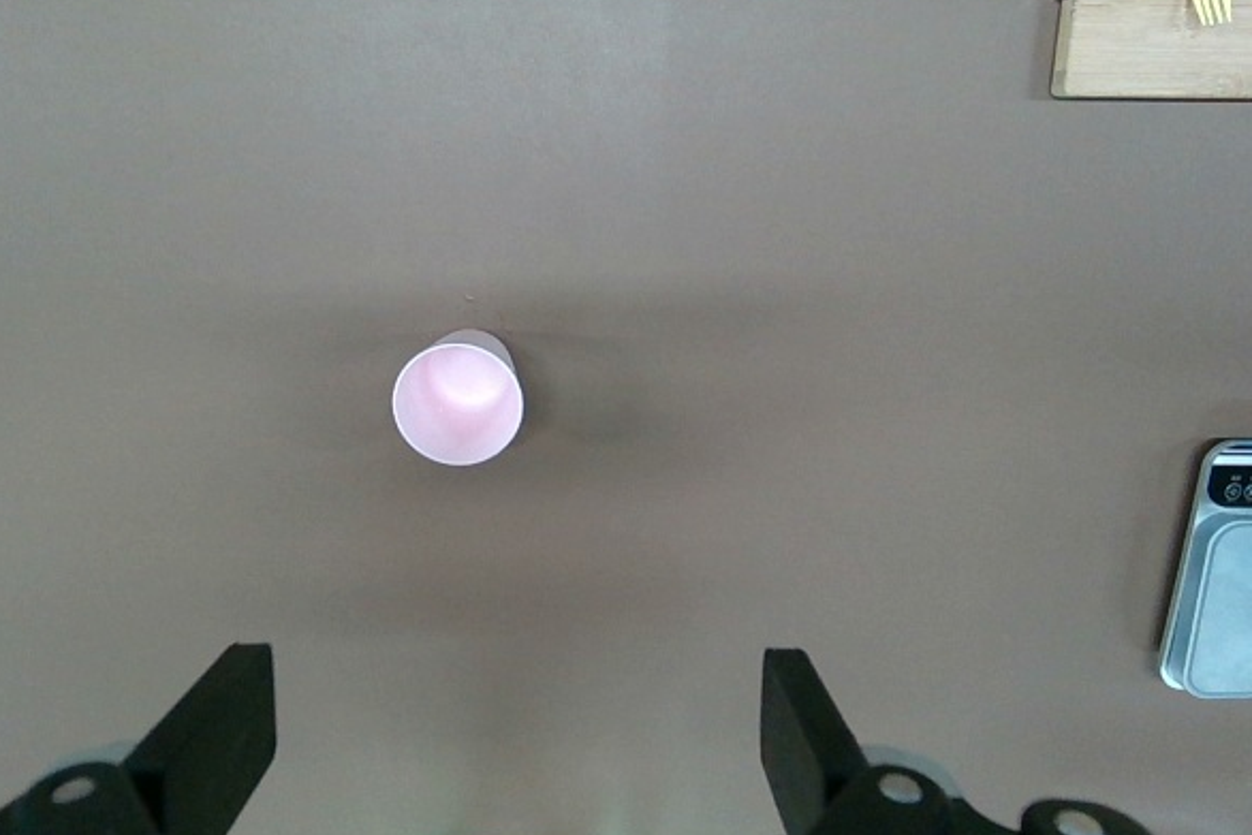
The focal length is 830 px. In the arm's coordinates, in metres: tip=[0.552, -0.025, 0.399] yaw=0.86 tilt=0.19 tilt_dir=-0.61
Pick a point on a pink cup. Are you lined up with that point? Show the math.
Pink cup: at (456, 396)
Spot straight below the gripper: (546, 280)
Error right in the image ≈ -0.063 m
Error up in the image ≈ -0.075 m
Image right, in the arm's axes = (cos(yaw), sin(yaw)) = (cos(0.86), sin(0.86)) = (0.652, 0.758)
Image up, in the arm's axes = (-sin(yaw), cos(yaw)) = (-0.758, 0.652)
Move = error right × image right + error up × image up = -0.063 × (0.652, 0.758) + (-0.075) × (-0.758, 0.652) = (0.016, -0.097) m
New position = tip + move = (0.552, -0.025) + (0.016, -0.097) = (0.568, -0.122) m
Length of the move = √(0.016² + (-0.097)²) = 0.098 m
Lined up (within 0.02 m)? 0.098 ≥ 0.02, so no
